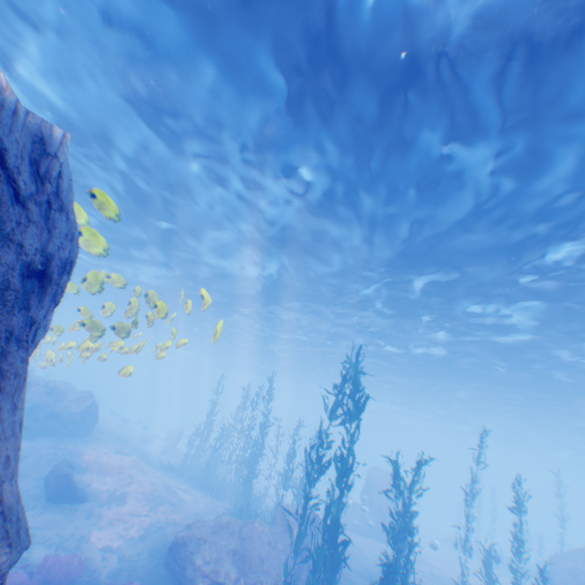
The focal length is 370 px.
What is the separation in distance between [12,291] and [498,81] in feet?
34.3

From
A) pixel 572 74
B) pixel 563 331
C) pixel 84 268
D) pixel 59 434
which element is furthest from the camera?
pixel 84 268

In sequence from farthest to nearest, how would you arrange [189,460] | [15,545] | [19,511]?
[189,460] → [19,511] → [15,545]

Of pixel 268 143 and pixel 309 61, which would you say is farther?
pixel 268 143

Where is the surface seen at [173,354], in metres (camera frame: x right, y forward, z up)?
(-19.81, 59.65, -10.32)

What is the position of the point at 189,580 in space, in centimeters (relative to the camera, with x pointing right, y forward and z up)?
(-346, 1169, -959)

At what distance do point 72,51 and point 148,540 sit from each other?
57.7ft

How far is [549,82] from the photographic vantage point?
876 centimetres

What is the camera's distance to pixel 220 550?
12.5 m

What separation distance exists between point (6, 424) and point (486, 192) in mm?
13106

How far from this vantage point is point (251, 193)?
1500cm

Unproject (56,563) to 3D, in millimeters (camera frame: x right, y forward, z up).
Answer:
(-7921, 11452, -9076)

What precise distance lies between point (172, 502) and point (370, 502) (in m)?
16.1

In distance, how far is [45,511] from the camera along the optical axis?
47.5 feet

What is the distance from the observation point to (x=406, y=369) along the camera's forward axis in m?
31.6

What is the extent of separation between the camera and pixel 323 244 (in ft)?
56.1

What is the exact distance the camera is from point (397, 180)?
1248 centimetres

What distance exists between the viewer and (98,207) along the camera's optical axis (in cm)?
489

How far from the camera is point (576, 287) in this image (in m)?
15.3

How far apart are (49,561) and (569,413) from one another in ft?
116

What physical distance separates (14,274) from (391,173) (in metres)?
10.9

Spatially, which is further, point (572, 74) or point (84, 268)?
point (84, 268)

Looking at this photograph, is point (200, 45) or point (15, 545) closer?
point (15, 545)
